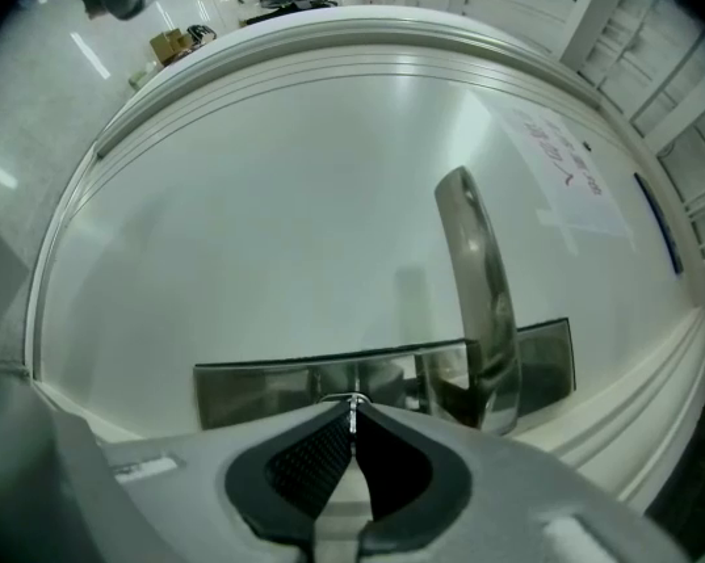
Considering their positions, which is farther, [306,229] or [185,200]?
[185,200]

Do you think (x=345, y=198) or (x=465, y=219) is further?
(x=345, y=198)

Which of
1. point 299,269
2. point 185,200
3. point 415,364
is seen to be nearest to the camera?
point 415,364

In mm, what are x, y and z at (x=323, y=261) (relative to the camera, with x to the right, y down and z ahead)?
(-21, -15, 144)

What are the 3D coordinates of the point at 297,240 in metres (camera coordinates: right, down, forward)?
(-0.043, -0.032, 0.151)

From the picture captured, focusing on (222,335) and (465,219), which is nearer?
(465,219)

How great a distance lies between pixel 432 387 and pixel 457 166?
20.4 centimetres

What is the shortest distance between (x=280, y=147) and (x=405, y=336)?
0.230 m

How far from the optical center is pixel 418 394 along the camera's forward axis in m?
0.110

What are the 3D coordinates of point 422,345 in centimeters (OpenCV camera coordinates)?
(4.6, 4.2, 12.1)

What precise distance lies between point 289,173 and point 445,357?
206 mm

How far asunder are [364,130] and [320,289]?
18.9cm

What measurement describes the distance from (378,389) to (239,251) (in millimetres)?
149

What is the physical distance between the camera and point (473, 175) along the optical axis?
0.169m

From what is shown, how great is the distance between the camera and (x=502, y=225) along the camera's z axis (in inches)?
5.88

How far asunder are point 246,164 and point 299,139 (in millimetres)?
65

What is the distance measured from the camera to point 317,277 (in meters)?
0.140

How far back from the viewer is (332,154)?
18.4 centimetres

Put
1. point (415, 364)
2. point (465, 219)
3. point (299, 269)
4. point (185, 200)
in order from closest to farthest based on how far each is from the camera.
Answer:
point (465, 219) < point (415, 364) < point (299, 269) < point (185, 200)

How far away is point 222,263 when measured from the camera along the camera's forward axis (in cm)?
14.8

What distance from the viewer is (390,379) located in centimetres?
11.5

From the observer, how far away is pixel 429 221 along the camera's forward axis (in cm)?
15.2

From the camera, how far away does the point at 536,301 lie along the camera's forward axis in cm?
12.6
